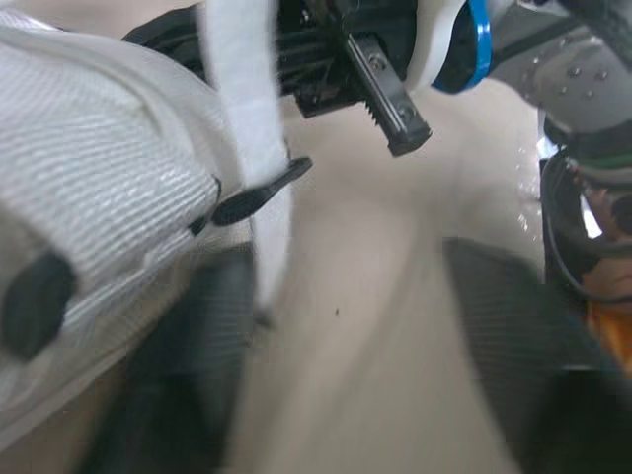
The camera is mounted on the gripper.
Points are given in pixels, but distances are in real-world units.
[INFO] the spot at [345, 240] to the spot at [151, 94] dist: 131 millimeters
[INFO] farther of the spot at [345, 240] and the spot at [151, 94]: the spot at [345, 240]
[INFO] true distance the spot at [578, 143] to the spot at [23, 411]: 269 millimeters
[INFO] the spot at [374, 295] depth: 187 millimeters
[INFO] the spot at [545, 34] depth (from camera): 163 millimeters
[INFO] the spot at [578, 143] vs the spot at [23, 411] closest: the spot at [23, 411]
[INFO] distance between the spot at [545, 34] and the spot at [374, 295]: 136 millimeters
